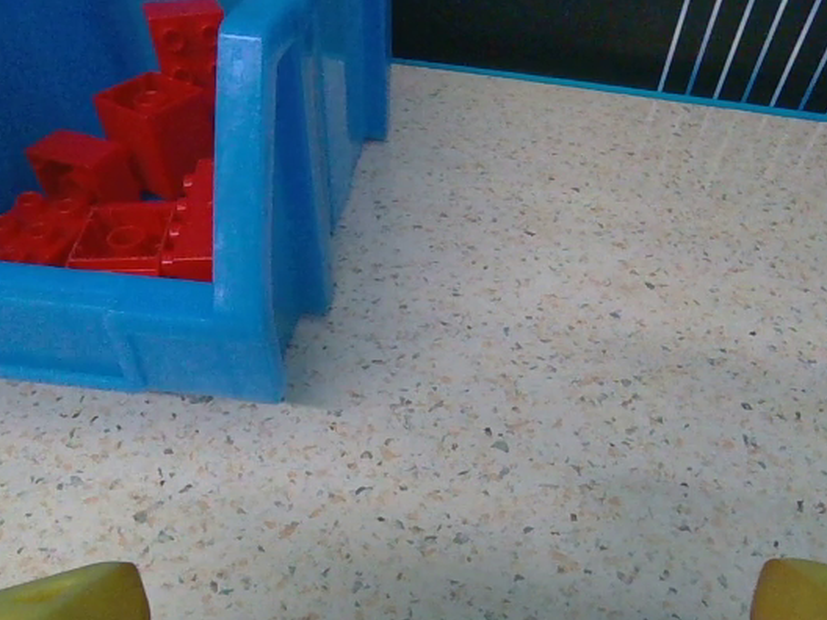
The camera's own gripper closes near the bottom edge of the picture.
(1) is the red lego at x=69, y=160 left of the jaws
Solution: Yes.
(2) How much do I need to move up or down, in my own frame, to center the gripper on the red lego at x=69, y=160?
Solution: Up 0.039 m.
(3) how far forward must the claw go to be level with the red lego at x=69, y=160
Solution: 0.181 m.
